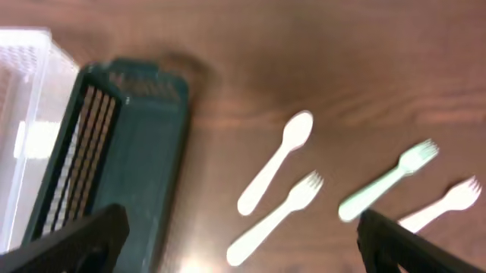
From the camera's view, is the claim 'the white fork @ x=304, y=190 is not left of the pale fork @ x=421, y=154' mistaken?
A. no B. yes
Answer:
B
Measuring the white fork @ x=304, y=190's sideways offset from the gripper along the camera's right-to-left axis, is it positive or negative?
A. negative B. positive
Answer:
A
